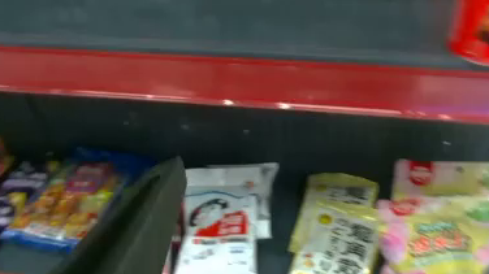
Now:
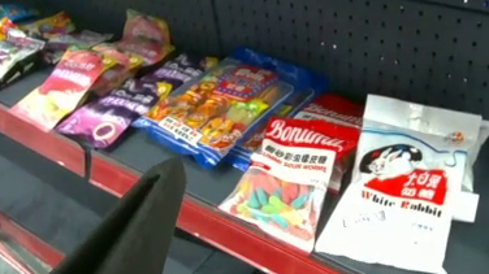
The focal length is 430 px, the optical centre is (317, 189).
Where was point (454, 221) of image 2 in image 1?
[259, 240]
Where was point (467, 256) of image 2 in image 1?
[269, 260]
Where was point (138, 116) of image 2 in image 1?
[2, 228]
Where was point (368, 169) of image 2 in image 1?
[194, 223]
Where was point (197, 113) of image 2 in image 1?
[55, 214]
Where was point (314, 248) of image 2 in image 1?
out of view
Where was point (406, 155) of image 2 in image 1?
[218, 206]
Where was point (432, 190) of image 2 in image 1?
[238, 225]
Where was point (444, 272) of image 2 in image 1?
out of view
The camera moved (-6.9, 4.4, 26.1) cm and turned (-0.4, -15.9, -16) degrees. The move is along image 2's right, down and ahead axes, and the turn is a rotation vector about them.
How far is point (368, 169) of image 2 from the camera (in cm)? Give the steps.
Same point in image 1: (194, 223)
Lens distortion: small
Without the rotation = (194, 223) rotated by (0.4, 15.9, 16) degrees = (311, 201)
Shift in x = 311 - 368 = -57 px
Pixels from centre = 311 - 317 = -6 px
Depth = (focal length * move right - pixels from centre * move ahead) / shift = (430 * (-6.9) - (-6) * 26.1) / (-57) = (-2967 - (-156.6)) / (-57) = -2810.4 / (-57) = 49.3 cm
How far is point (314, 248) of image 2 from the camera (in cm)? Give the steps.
Same point in image 1: out of view, so can't triangulate
Depth by eye: about 47.4 cm
